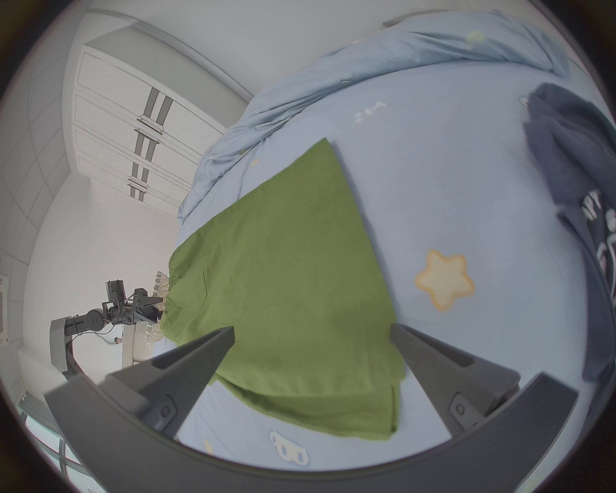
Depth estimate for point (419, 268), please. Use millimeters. 94 millimeters
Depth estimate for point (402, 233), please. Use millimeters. 108 millimeters
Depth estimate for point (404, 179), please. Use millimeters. 120 millimeters
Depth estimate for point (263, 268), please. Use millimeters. 178 millimeters
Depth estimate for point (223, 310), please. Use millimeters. 190 millimeters
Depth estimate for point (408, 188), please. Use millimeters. 115 millimeters
